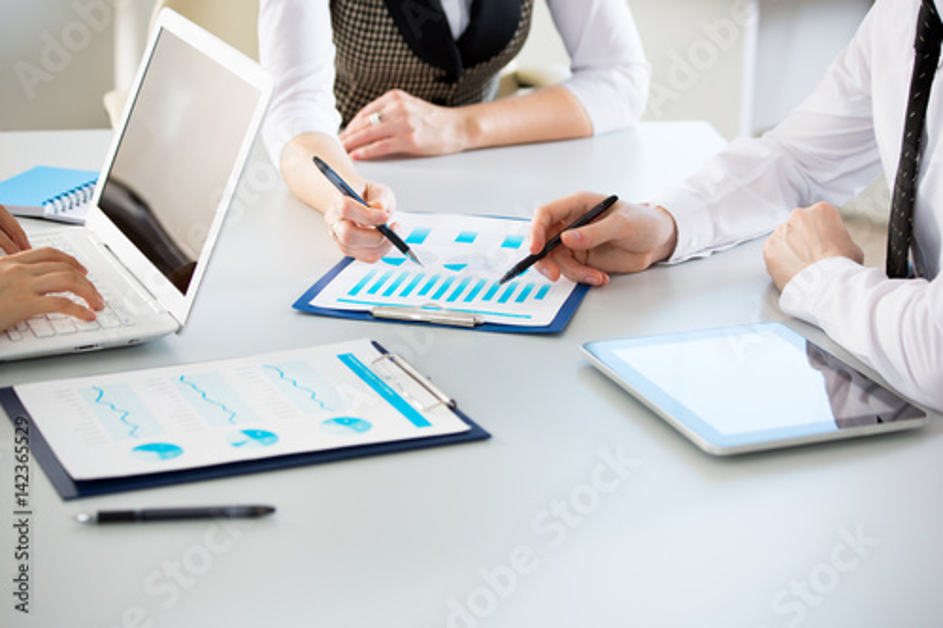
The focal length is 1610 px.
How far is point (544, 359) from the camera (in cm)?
128.3
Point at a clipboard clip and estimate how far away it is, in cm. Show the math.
Position in the image: (427, 315)
Opposite edges: (370, 310), (483, 319)
Span in pixels = sqrt((483 - 370)**2 + (319 - 310)**2) = 113 px
Real span ~ 9.4 cm
Distance = focal length * real span / span in pixels = 1610 * 9.4 / 113 = 133.9 cm
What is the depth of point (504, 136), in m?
1.90
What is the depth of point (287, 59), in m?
1.78
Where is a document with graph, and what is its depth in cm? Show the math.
Position in the image: (238, 412)
Opposite edges: (12, 415), (446, 396)
Span in pixels = sqrt((446 - 12)**2 + (415 - 396)**2) = 434 px
Real span ~ 31.7 cm
Distance = focal length * real span / span in pixels = 1610 * 31.7 / 434 = 117.6 cm
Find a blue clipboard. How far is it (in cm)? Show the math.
Position in the image: (504, 329)
Opposite edges: (300, 298), (568, 317)
Span in pixels = sqrt((568 - 300)**2 + (317 - 298)**2) = 269 px
Real span ~ 22.7 cm
Distance = focal length * real span / span in pixels = 1610 * 22.7 / 269 = 135.9 cm
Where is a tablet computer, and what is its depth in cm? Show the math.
Position in the image: (753, 387)
Opposite edges: (591, 361), (923, 417)
Span in pixels = sqrt((923 - 591)**2 + (417 - 361)**2) = 337 px
Real span ~ 25.2 cm
Distance = focal length * real span / span in pixels = 1610 * 25.2 / 337 = 120.4 cm
